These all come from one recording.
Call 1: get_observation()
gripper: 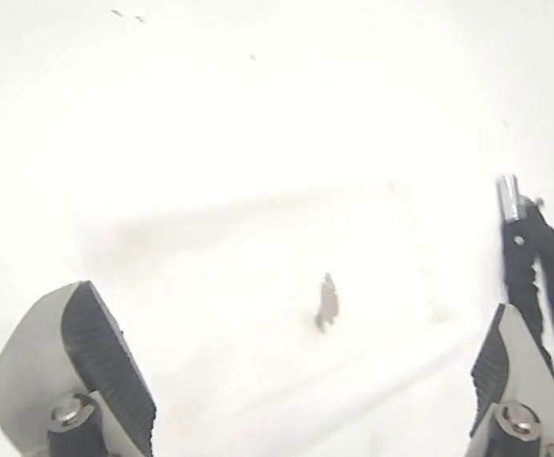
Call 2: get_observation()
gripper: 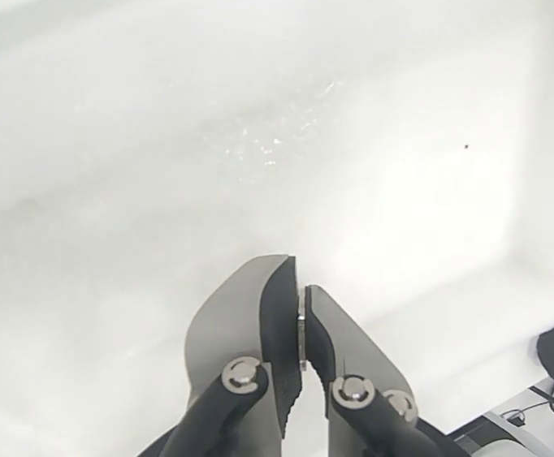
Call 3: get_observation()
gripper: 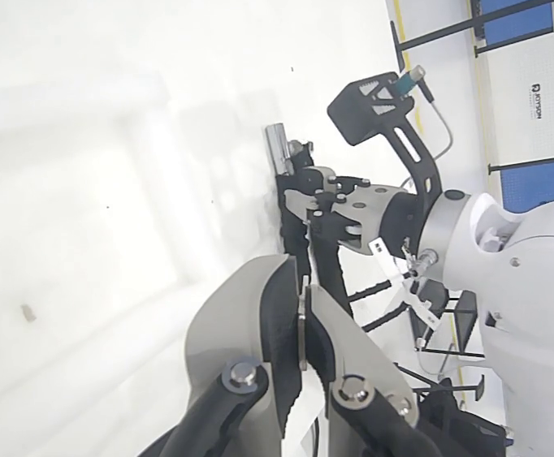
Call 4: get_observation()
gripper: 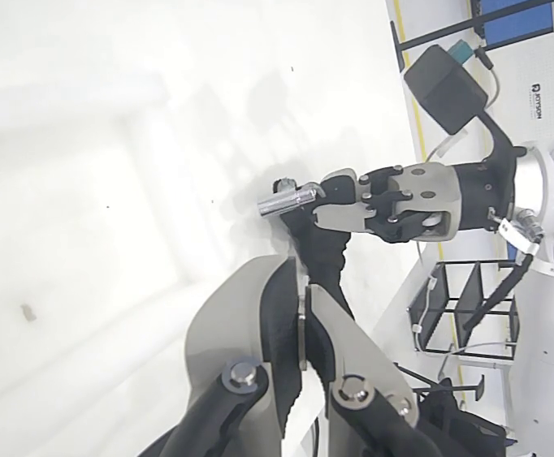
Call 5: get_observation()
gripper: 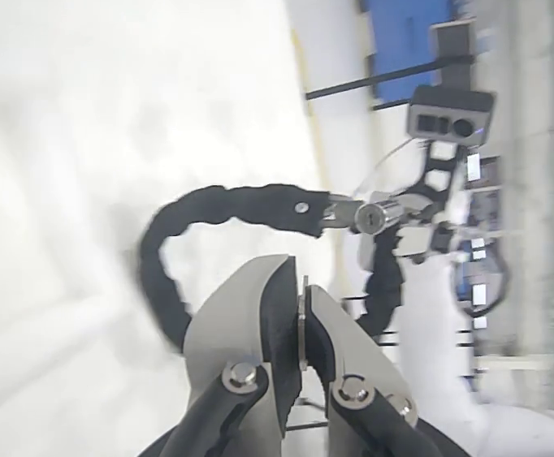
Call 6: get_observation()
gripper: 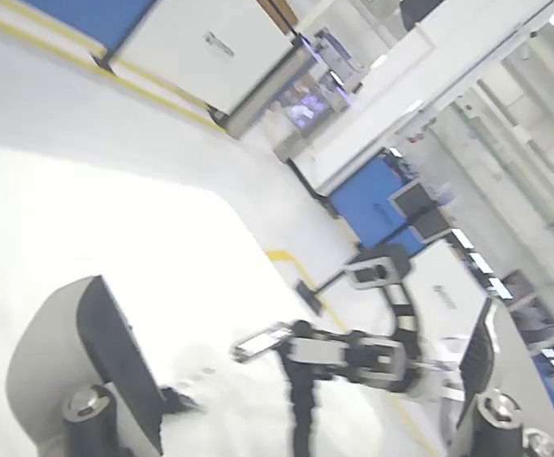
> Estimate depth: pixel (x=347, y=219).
around 473.8 cm
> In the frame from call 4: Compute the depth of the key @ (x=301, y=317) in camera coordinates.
around 12.4 cm
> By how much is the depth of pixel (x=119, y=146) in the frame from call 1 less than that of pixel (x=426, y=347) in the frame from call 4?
266.0 cm
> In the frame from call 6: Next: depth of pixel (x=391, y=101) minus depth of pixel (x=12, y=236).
around 385.6 cm
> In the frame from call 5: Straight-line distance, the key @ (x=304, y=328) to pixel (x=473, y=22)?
around 267.1 cm
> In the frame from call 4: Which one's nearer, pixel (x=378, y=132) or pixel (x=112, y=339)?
pixel (x=112, y=339)
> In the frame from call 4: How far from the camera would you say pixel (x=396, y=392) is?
around 8.5 cm
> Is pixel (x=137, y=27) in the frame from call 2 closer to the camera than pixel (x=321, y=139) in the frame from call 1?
yes
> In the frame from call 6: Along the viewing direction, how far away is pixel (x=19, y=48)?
around 210.3 cm
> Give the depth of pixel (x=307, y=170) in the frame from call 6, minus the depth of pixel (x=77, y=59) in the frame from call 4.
451.4 cm
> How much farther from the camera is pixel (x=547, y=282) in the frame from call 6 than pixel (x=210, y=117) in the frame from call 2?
435.0 cm
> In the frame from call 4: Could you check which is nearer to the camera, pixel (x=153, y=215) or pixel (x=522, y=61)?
pixel (x=153, y=215)
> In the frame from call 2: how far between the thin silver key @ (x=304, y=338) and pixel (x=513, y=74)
around 12.7 cm
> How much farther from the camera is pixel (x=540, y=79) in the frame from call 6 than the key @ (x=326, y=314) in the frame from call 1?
406.5 cm
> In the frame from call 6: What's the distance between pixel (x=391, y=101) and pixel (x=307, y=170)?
around 120.3 cm
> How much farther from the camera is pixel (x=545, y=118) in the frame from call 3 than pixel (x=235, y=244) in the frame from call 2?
366.4 cm
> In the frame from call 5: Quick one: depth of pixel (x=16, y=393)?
around 23.0 cm
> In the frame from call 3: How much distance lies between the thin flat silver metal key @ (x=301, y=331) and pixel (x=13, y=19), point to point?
around 25.0 cm
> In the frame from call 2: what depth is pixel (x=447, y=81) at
around 13.3 cm
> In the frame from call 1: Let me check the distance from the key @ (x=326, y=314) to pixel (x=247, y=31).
around 22.9 cm
